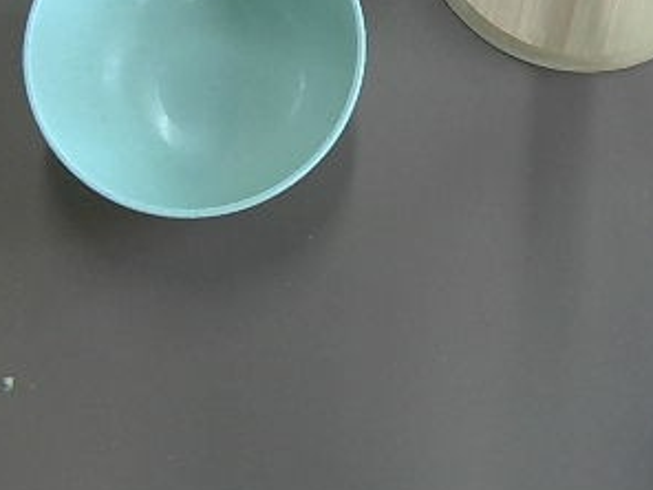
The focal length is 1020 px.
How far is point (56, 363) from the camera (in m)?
0.43
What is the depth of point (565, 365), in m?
0.43
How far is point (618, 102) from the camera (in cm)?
45.4
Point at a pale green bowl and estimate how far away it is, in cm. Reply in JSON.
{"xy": [199, 45], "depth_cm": 44.6}
